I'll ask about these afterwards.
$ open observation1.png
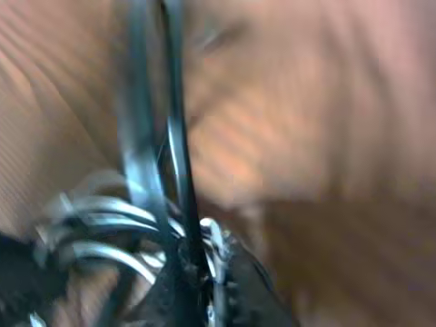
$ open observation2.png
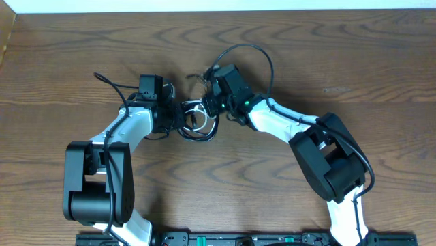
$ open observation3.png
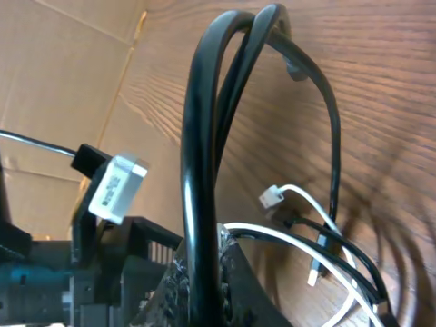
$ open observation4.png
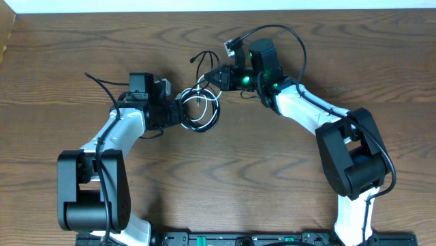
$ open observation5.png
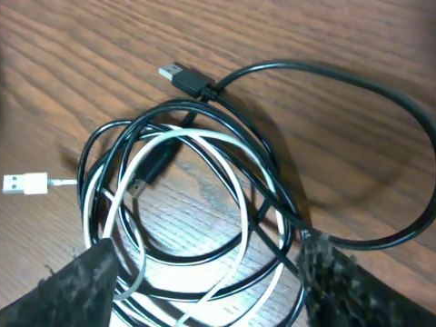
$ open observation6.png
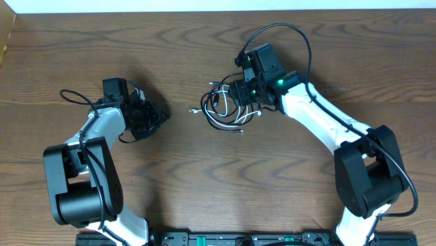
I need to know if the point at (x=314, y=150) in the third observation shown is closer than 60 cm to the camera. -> yep
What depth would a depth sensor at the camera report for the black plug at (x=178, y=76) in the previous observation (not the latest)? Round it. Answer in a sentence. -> The camera is separated from the black plug at (x=178, y=76) in the previous observation (not the latest) by 18 cm.
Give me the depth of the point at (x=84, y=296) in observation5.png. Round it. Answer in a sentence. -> Seen from the camera, the point at (x=84, y=296) in observation5.png lies at a depth of 7 cm.
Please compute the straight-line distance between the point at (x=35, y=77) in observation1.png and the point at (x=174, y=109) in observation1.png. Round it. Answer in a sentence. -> As the crow flies, the point at (x=35, y=77) in observation1.png to the point at (x=174, y=109) in observation1.png is 12 cm.
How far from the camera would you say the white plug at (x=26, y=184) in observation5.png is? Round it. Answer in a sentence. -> The white plug at (x=26, y=184) in observation5.png lies at roughly 21 cm from the camera.
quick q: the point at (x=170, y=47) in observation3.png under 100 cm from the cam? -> yep
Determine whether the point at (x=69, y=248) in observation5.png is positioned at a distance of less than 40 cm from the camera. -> yep
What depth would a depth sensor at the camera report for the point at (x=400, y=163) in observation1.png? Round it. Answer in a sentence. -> From the lens, the point at (x=400, y=163) in observation1.png is about 12 cm away.
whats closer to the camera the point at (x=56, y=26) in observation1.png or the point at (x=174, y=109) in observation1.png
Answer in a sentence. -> The point at (x=56, y=26) in observation1.png and the point at (x=174, y=109) in observation1.png differ in depth, and the closer of them is the point at (x=174, y=109) in observation1.png.
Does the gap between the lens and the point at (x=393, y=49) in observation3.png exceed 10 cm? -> yep
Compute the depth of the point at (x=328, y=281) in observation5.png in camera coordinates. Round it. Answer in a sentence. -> From the lens, the point at (x=328, y=281) in observation5.png is about 8 cm away.
